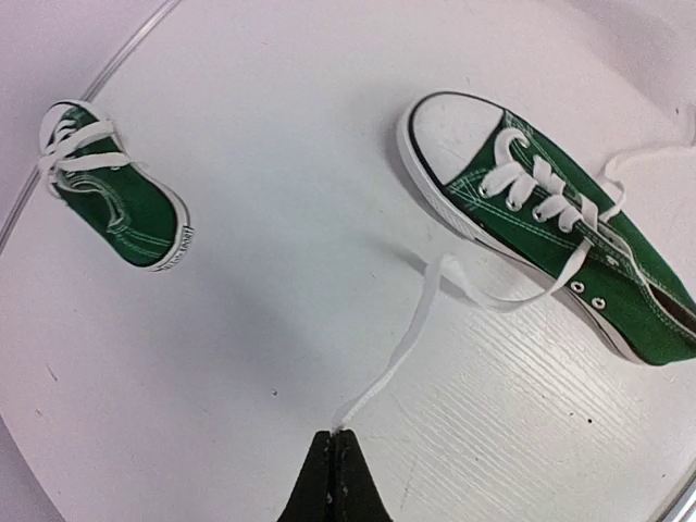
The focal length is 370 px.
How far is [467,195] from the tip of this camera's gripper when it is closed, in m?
0.16

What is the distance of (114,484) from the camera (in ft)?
0.87

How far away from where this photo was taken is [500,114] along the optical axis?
212mm

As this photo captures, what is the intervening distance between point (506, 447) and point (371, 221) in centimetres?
18.7

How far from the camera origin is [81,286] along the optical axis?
0.987ft

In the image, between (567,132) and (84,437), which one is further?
(84,437)

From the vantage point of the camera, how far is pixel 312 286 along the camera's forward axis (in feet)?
0.84

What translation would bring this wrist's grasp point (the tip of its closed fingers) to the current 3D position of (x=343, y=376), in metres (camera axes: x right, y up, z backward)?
(0.003, -0.032, -0.151)

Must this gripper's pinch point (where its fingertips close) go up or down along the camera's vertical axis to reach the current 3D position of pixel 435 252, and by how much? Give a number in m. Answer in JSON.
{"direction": "up", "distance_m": 0.053}

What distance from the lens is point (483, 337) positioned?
231 millimetres

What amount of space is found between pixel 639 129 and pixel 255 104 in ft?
1.07

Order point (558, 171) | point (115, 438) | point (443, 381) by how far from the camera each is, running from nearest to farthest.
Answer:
point (558, 171), point (443, 381), point (115, 438)

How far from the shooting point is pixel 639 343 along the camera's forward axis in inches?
6.81

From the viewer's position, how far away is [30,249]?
0.33 meters

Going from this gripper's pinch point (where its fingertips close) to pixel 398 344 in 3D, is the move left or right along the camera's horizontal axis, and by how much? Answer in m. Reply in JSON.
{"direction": "right", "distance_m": 0.040}

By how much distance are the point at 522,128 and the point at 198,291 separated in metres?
0.26

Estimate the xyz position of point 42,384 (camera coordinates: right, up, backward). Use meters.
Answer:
(-0.324, -0.142, -0.299)

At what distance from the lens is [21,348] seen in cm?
31.3

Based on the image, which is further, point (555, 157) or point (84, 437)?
point (84, 437)

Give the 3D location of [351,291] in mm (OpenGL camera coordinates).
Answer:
(9, -26, -252)

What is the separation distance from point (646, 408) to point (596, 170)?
187 millimetres

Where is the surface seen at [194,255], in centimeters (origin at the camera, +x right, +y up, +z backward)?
(-11.5, 0.0, -27.9)

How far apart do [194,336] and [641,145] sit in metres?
0.39

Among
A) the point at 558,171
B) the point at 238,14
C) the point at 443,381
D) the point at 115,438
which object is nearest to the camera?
the point at 558,171

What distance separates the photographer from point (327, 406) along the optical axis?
9.57 inches

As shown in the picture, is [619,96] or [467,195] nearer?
[467,195]

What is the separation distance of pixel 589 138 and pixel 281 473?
34.8 cm
